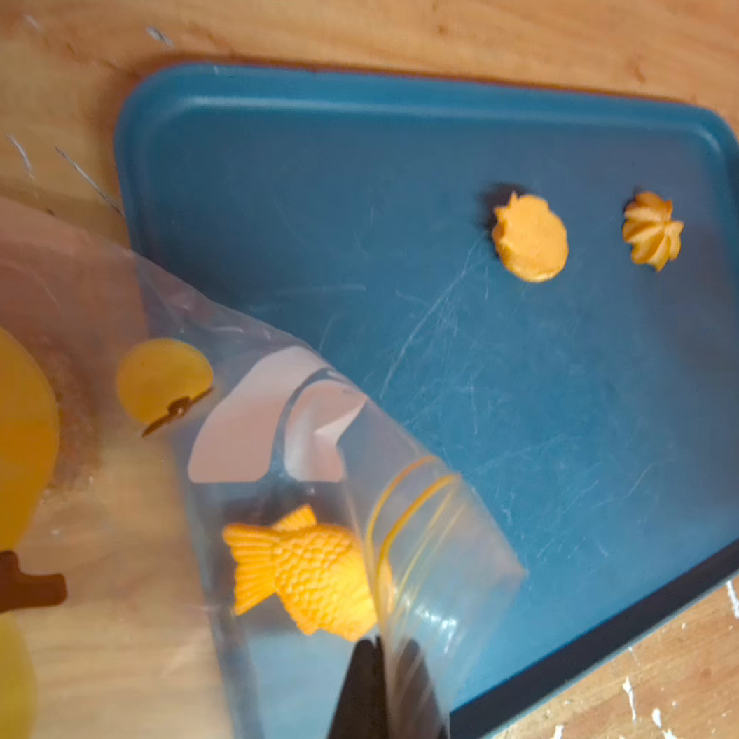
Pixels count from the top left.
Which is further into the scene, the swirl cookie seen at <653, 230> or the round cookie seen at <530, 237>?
The swirl cookie.
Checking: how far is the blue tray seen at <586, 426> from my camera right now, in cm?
25.1 centimeters.
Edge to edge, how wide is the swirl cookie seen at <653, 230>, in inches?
1.4 inches.
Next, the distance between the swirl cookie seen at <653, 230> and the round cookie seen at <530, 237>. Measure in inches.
3.8 inches.
